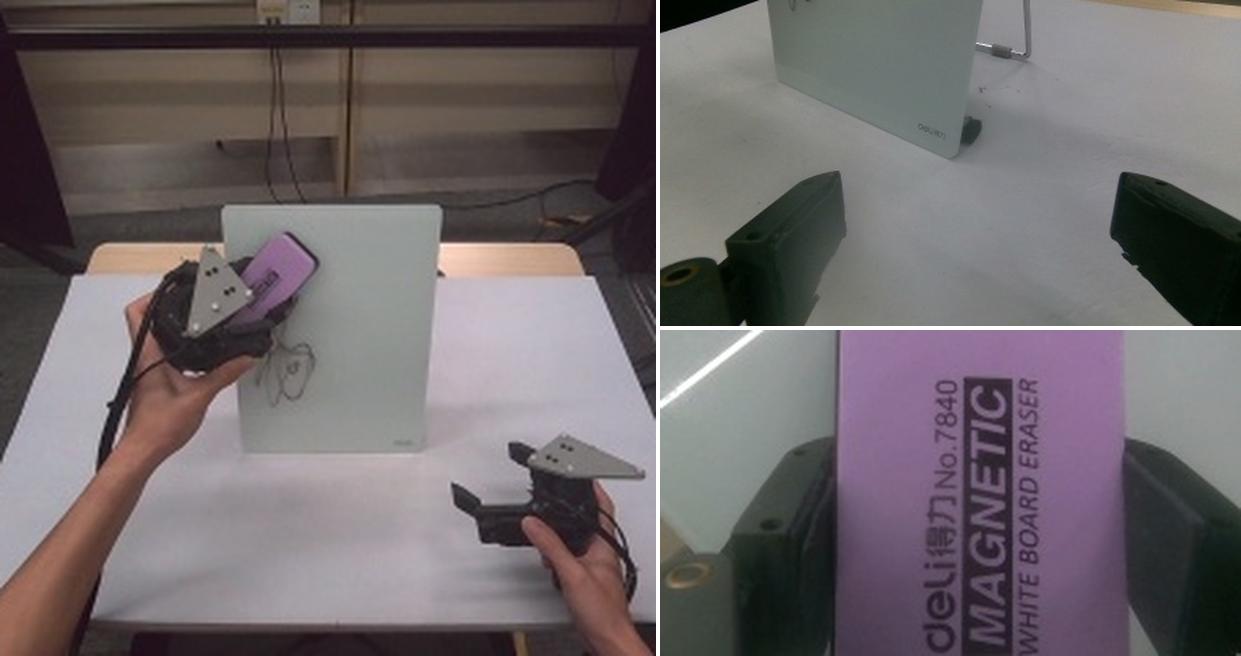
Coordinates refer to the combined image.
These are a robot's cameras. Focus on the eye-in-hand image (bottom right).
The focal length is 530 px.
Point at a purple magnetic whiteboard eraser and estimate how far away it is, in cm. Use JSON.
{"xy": [979, 455], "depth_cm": 8.5}
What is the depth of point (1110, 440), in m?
0.088
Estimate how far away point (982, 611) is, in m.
0.081
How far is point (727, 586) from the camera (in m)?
0.061
